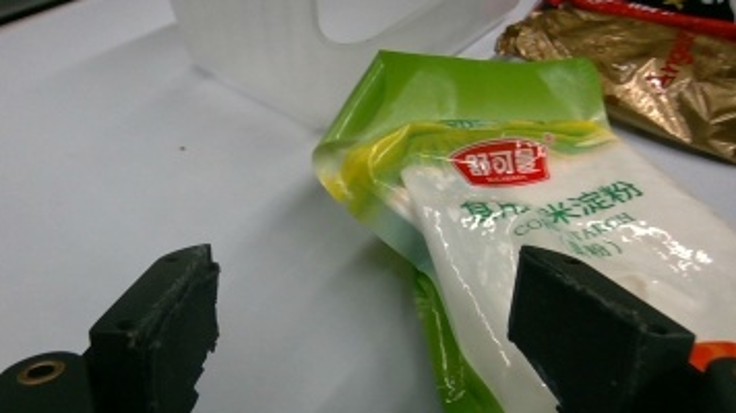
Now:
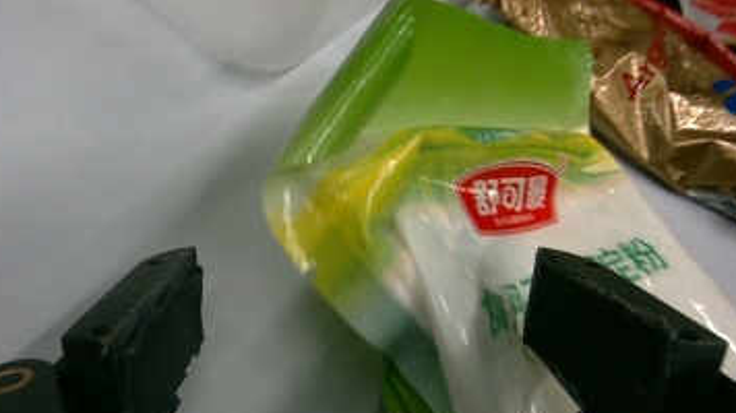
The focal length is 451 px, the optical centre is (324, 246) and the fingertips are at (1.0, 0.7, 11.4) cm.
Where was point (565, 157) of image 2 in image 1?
[551, 136]
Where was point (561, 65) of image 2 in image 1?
[546, 75]
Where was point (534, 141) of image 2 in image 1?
[514, 125]
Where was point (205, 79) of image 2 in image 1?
[304, 141]
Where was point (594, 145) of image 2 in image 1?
[591, 128]
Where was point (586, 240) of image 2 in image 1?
[573, 188]
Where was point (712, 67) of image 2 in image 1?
out of view
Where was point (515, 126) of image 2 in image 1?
[499, 118]
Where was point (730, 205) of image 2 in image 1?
out of view
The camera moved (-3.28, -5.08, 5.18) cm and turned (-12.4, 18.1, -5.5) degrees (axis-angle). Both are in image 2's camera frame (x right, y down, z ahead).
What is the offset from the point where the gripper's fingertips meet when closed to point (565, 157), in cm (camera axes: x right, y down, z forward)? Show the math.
Match in image 1: (551, 136)
Lens distortion: small
Corrected for the turn = (551, 136) rotated by (12.4, -18.1, 5.5) degrees = (415, 58)
Shift in x = 415 - 565 = -150 px
Pixels from centre = 415 - 324 = 91 px
Depth = (focal length * move right - pixels from centre * move ahead) / shift = (451 * (-3.28) - 91 * 5.18) / (-150) = (-1479.28 - 471.38) / (-150) = -1950.66 / (-150) = 13.0 cm
Right of the camera = (x - centre x) * depth / focal length = (565 - 324) * 13.0 / 451 = 6.9 cm
Down from the camera = (y - centre y) * depth / focal length = (157 - 246) * 13.0 / 451 = -2.6 cm
Offset = (right, down, depth) - fingertips = (6.9, -2.6, 13.0) - (1.0, 0.7, 11.4) = (5.9, -3.3, 1.6) cm
Between the fingers? no
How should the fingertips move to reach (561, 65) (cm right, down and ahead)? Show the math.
Match in image 1: (546, 75)
Lens distortion: small
Corrected for the turn = (546, 75) rotated by (12.4, -18.1, 5.5) degrees = (421, -6)
Shift in x = 421 - 561 = -140 px
Pixels from centre = 421 - 324 = 97 px
Depth = (focal length * move right - pixels from centre * move ahead) / shift = (451 * (-3.28) - 97 * 5.18) / (-140) = (-1479.28 - 502.46) / (-140) = -1981.74 / (-140) = 14.2 cm
Right of the camera = (x - centre x) * depth / focal length = (561 - 324) * 14.2 / 451 = 7.5 cm
Down from the camera = (y - centre y) * depth / focal length = (65 - 246) * 14.2 / 451 = -5.7 cm
Offset = (right, down, depth) - fingertips = (7.5, -5.7, 14.2) - (1.0, 0.7, 11.4) = (6.5, -6.4, 2.8) cm
Between the fingers? no
